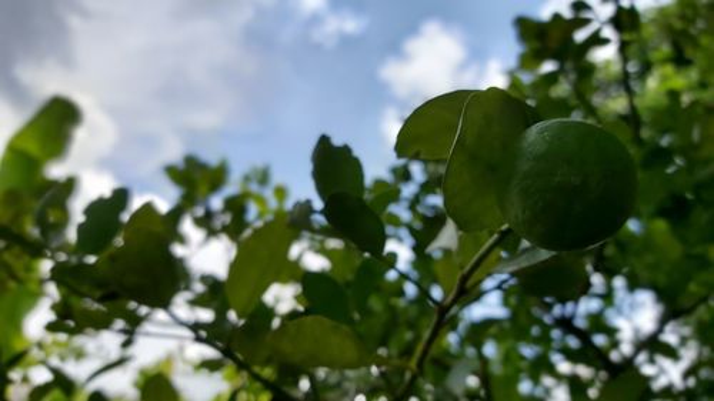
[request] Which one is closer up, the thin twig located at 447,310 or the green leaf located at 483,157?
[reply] green leaf
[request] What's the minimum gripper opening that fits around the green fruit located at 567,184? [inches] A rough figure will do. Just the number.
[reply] 2
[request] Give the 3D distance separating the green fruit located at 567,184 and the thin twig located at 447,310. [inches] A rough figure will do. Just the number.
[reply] 5
